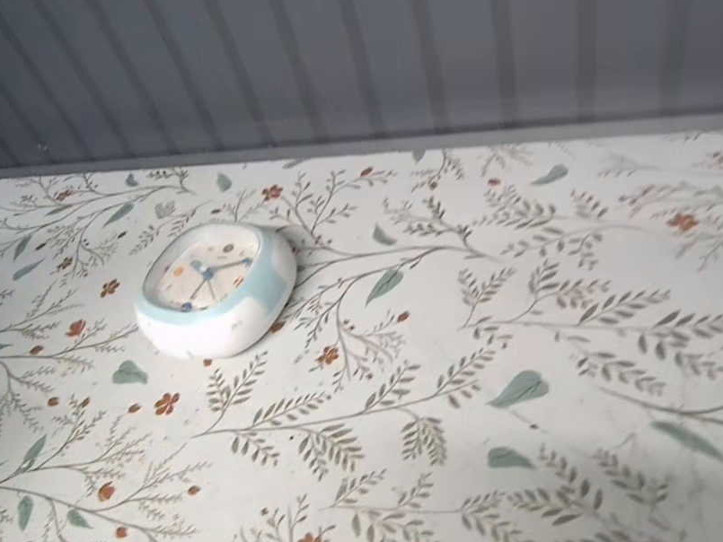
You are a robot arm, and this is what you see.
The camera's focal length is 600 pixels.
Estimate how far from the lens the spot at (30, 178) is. Roughly 25.6 in
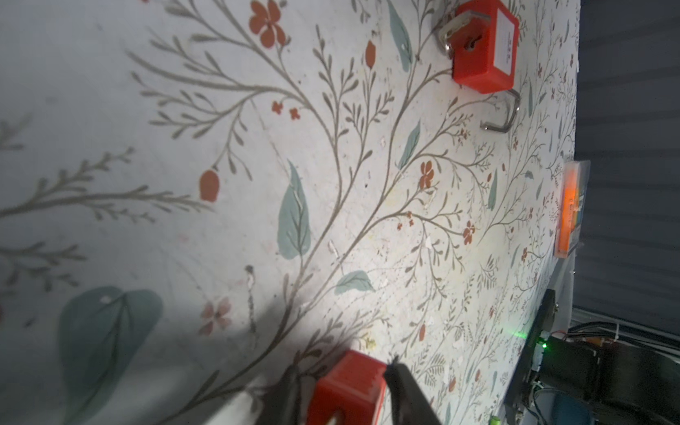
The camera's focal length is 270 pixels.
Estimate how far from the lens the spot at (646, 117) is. Roughly 16.3 in
